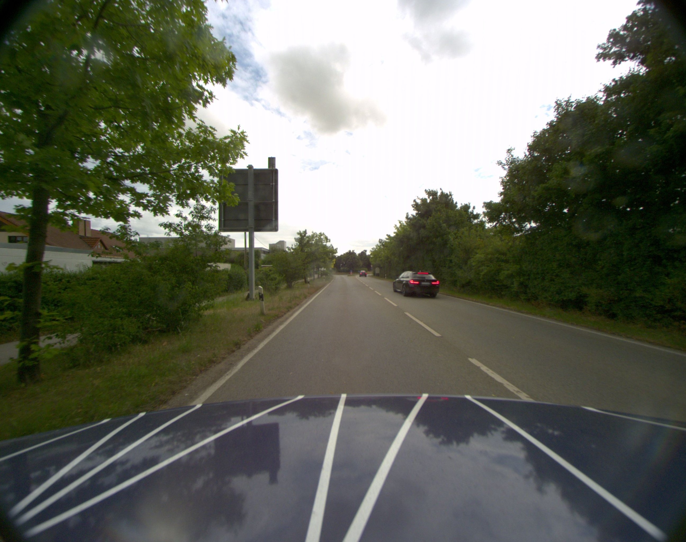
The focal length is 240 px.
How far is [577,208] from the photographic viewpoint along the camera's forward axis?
798 cm

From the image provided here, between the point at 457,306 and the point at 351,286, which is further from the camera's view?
the point at 351,286

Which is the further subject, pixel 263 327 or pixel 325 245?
pixel 325 245

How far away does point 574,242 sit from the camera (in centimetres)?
822

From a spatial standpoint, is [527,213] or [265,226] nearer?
[527,213]

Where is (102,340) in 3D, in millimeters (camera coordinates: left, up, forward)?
(4149, -1155, 4139)

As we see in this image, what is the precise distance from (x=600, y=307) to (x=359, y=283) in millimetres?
20547

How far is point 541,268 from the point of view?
9.55m

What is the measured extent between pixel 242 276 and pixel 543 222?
21.0 metres

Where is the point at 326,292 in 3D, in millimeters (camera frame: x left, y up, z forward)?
(1365, -1433, 18408)

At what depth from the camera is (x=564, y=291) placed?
875 cm

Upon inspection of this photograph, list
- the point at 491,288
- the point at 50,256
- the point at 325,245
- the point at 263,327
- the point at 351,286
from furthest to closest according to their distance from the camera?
1. the point at 325,245
2. the point at 351,286
3. the point at 491,288
4. the point at 50,256
5. the point at 263,327

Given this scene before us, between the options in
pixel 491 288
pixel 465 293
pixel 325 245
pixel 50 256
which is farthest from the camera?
pixel 325 245

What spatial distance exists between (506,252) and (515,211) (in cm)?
347

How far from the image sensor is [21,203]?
3.29 meters

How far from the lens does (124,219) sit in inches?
170

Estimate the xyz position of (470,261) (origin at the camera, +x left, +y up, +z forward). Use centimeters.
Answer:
(-689, 66, 1321)

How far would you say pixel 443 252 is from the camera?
1864cm

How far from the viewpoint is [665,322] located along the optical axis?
6137mm

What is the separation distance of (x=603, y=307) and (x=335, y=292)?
45.8ft

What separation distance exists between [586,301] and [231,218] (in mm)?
15953

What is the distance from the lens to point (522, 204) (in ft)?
29.8

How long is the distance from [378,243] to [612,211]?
156ft
